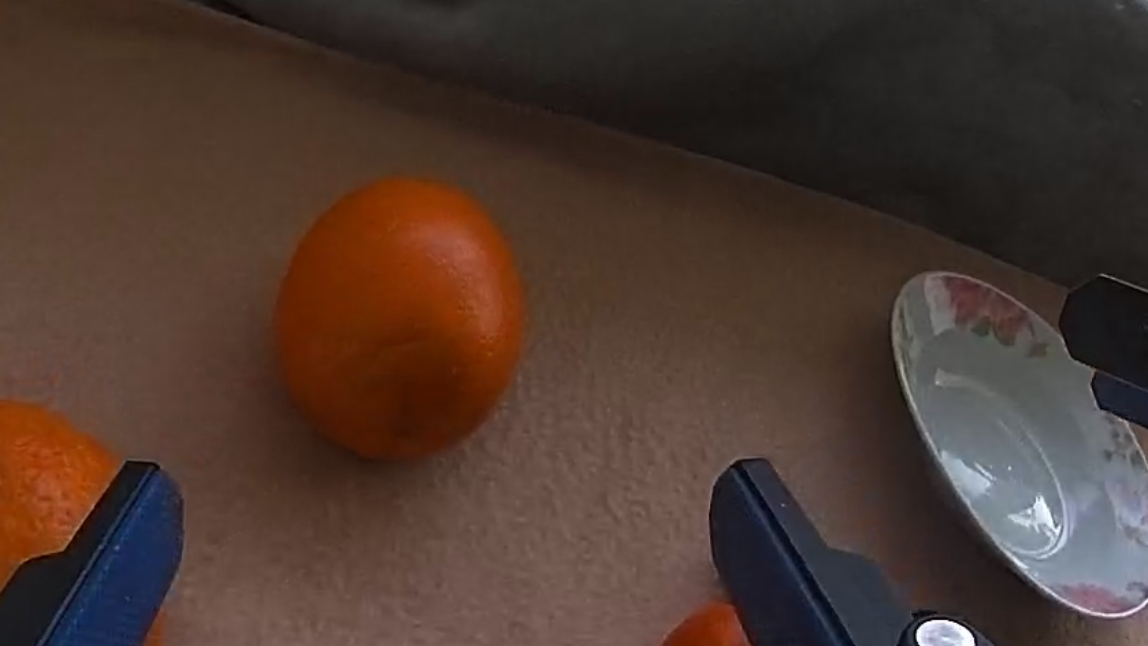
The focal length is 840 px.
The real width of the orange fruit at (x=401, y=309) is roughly 6.4cm.
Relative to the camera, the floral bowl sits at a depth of 29.7cm.
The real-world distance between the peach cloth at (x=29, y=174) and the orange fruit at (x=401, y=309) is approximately 13.8cm.
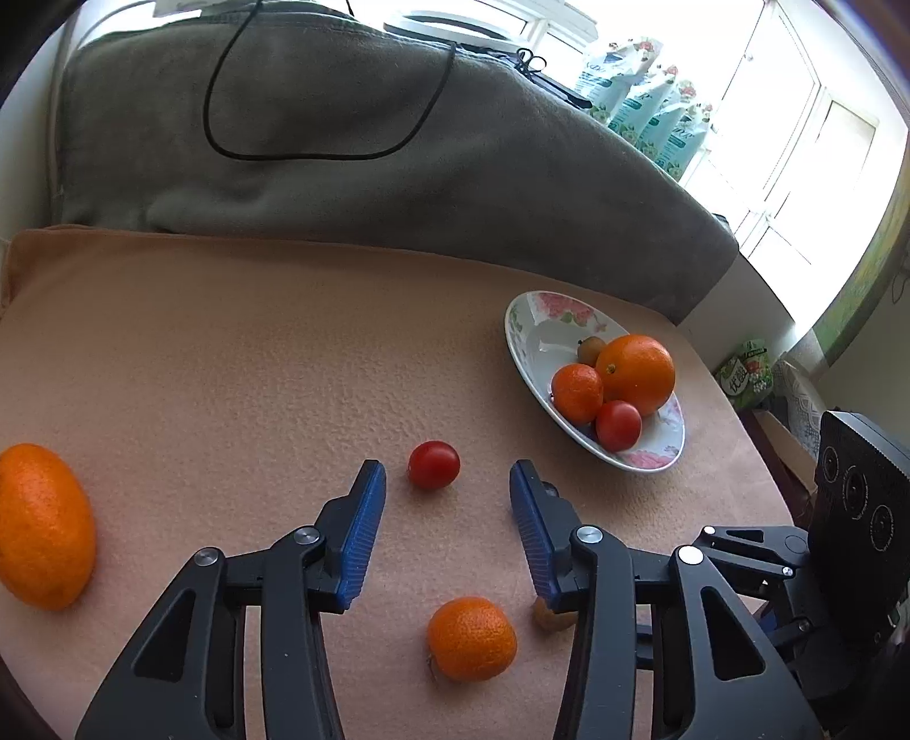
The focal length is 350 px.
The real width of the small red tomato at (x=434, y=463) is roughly 2.4cm.
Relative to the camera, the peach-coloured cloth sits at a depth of 15.8cm.
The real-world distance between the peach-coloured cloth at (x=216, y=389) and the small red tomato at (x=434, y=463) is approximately 12.3cm.
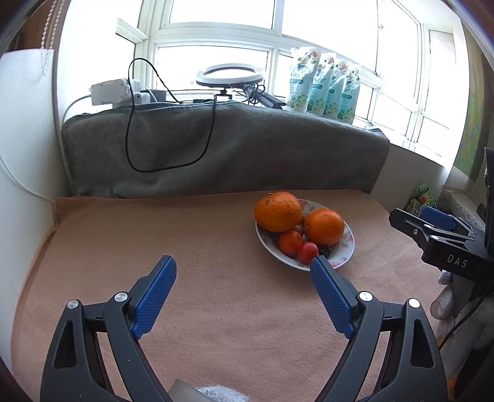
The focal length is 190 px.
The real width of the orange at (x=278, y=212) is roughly 6.9cm.
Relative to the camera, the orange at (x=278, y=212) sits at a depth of 26.4cm.
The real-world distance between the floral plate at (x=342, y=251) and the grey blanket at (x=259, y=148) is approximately 23.7cm.
